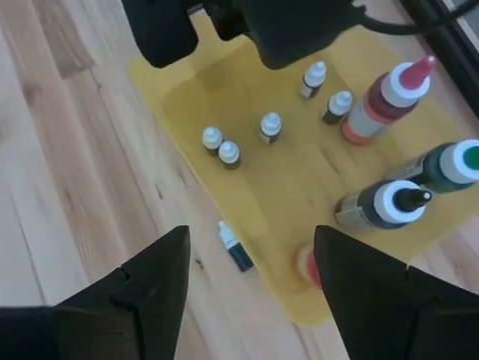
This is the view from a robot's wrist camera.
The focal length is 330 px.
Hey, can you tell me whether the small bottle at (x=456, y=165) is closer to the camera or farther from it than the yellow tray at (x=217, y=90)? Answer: Closer.
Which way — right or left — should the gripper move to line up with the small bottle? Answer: Right.
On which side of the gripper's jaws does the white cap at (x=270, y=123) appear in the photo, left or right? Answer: Right.
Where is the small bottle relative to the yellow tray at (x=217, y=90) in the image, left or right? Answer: Right.
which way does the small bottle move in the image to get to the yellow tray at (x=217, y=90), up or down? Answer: Up.
